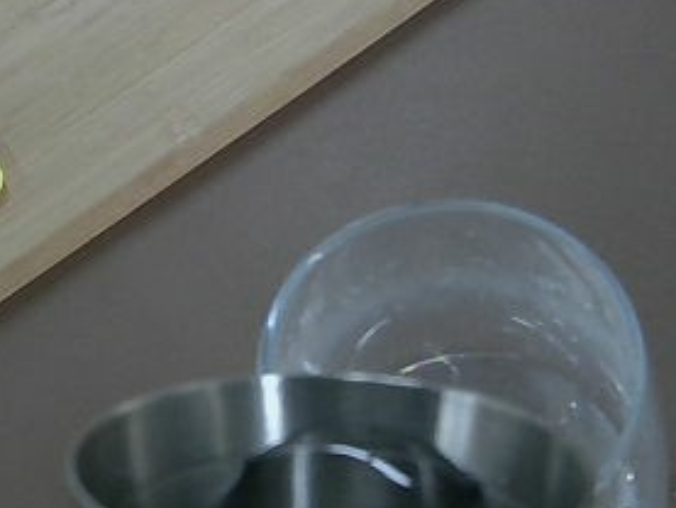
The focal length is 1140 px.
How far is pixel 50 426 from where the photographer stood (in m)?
0.410

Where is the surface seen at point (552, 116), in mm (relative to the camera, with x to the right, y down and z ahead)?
(81, -53, 442)

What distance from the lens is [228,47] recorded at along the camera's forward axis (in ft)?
1.516

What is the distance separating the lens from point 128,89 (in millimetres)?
459

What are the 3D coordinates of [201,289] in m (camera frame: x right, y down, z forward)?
(-0.052, 0.013, 0.428)

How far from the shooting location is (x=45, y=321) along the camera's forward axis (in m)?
0.431

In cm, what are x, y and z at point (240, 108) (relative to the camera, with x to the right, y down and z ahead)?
(-3.9, -5.8, 44.9)

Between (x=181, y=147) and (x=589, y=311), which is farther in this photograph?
(x=181, y=147)

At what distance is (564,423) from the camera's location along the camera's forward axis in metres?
0.226

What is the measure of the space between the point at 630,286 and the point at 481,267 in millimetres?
206

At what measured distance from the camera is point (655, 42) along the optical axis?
45.0 centimetres

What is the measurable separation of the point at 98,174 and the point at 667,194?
0.212 metres

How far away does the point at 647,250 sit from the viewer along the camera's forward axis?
1.344 ft

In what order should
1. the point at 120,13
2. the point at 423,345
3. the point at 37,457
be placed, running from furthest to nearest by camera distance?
the point at 120,13, the point at 37,457, the point at 423,345

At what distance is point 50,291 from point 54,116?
7.5 centimetres

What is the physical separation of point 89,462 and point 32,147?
0.901 ft

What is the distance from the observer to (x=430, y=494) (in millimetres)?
212

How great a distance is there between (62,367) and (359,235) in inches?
9.72

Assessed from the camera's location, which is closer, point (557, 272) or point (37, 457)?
point (557, 272)

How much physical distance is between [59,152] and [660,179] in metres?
0.229

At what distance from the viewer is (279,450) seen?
0.218m

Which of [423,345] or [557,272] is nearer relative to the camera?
[557,272]

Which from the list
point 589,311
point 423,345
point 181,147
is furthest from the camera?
point 181,147
